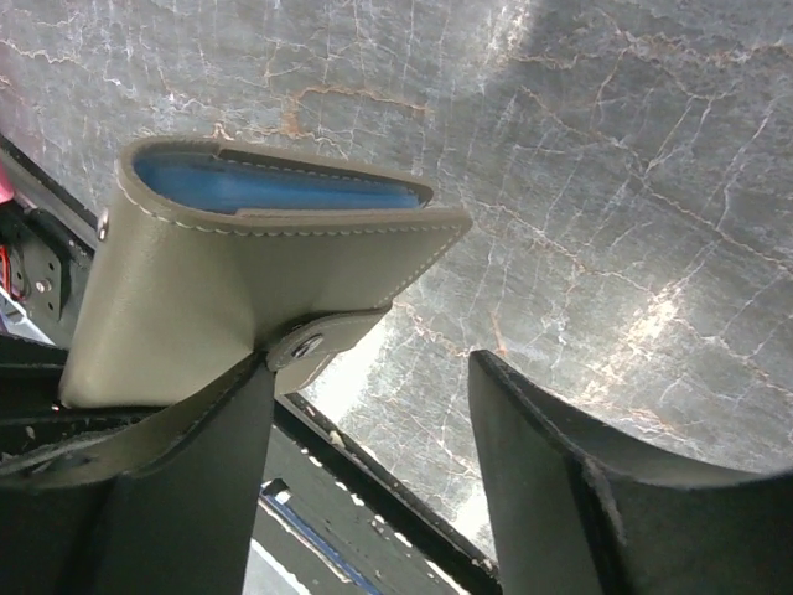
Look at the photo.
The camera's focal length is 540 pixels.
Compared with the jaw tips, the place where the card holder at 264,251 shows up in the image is higher.
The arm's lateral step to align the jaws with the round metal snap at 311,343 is 1.6 cm left.
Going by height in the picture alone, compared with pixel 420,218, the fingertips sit lower.
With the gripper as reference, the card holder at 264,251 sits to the left.
